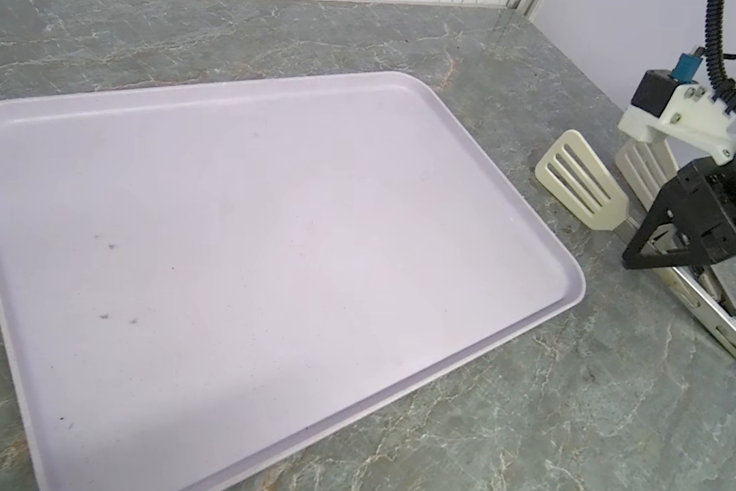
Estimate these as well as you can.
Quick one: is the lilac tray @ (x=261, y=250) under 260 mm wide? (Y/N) N
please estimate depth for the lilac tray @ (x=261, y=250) 0.302 m
